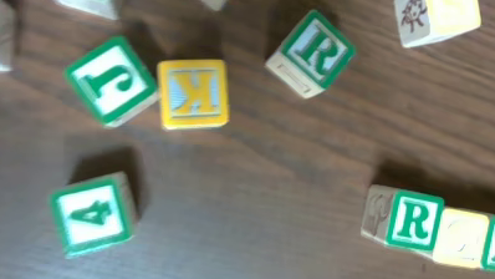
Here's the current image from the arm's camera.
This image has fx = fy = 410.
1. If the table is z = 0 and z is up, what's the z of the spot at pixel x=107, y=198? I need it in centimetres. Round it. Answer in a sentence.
It's 3 cm up.
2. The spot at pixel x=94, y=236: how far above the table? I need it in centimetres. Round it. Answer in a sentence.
It's 3 cm up.
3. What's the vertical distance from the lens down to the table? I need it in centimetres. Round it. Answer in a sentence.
The camera is at 22 cm.
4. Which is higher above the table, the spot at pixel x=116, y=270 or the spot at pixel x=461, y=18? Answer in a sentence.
The spot at pixel x=461, y=18 is higher.
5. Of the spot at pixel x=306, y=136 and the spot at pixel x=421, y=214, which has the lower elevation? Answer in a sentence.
The spot at pixel x=306, y=136 is lower.
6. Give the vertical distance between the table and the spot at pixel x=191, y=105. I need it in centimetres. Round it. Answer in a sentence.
Its height is 3 cm.
